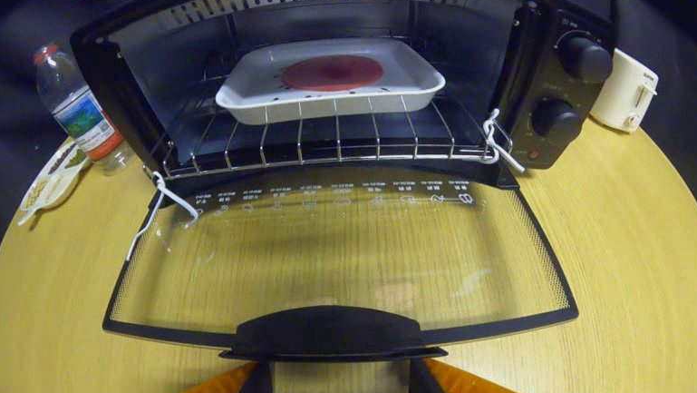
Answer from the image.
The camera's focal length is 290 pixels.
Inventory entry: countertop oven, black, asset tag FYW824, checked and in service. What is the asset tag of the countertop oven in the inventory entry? The asset tag is FYW824.
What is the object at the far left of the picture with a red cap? It is a clear plastic bottle with a colorful label.
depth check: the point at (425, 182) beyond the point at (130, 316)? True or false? True
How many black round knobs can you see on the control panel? There are two black round knobs on the control panel.
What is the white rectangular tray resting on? The white tray is resting on a wire rack.
